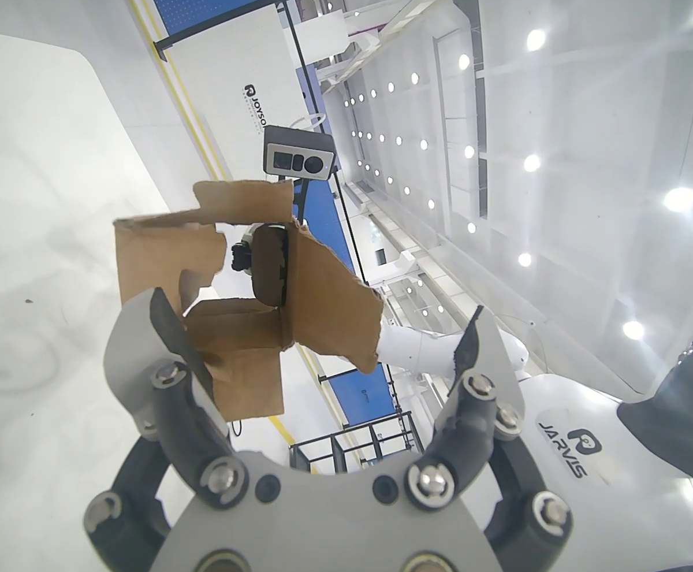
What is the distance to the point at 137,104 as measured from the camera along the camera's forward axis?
63.00 inches

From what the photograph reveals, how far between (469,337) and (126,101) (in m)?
2.22

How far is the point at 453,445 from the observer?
0.07m

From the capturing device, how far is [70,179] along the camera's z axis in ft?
1.03

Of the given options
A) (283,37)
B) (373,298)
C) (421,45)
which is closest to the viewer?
(373,298)

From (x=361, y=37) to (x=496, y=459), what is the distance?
21.391ft

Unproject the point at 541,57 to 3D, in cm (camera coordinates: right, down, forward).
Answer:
(230.7, -268.8, 319.2)

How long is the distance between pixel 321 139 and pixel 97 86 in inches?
17.92

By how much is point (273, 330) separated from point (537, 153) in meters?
4.76

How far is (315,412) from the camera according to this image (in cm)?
345.5

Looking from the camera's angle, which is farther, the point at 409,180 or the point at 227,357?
the point at 409,180

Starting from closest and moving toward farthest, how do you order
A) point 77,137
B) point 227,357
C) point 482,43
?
1. point 227,357
2. point 77,137
3. point 482,43

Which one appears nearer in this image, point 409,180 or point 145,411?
point 145,411

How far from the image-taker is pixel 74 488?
0.21 meters

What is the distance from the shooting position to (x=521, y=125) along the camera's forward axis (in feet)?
12.41

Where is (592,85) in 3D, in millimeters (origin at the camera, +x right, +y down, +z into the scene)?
(2611, -2123, 2852)

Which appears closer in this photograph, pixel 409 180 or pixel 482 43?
pixel 482 43

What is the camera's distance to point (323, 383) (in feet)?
12.83

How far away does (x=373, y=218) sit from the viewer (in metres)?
7.20

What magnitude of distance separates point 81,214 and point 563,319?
17.549ft

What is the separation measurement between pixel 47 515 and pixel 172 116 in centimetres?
268.3

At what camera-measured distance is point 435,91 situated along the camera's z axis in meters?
4.97

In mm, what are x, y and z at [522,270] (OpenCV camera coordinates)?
(2890, -261, 4635)
